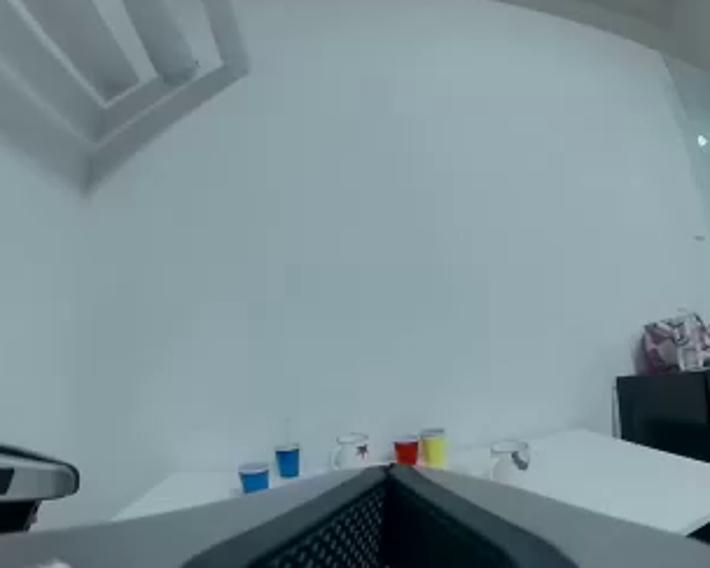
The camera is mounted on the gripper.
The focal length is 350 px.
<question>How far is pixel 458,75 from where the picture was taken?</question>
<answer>110.9 cm</answer>
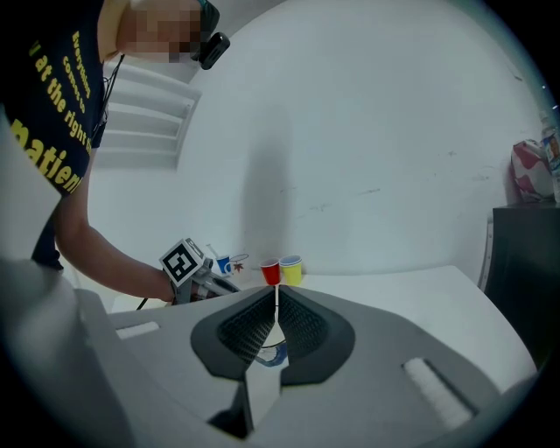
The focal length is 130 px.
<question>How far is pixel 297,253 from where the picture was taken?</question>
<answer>47.1 cm</answer>
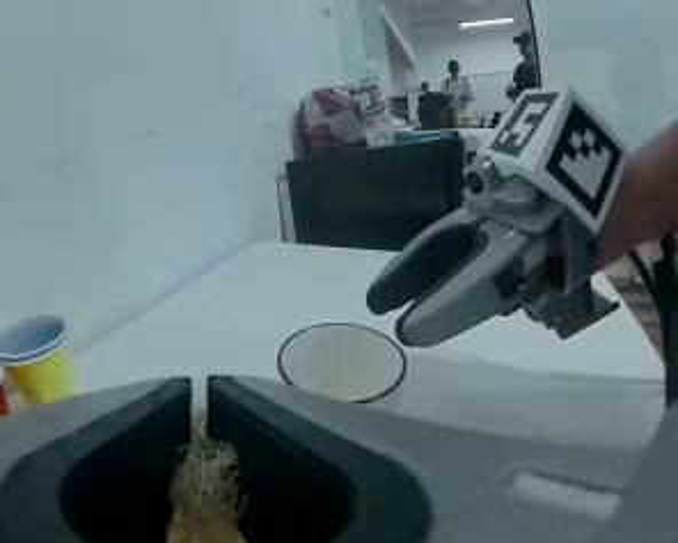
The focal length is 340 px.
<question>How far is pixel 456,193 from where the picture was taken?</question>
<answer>70.1 cm</answer>
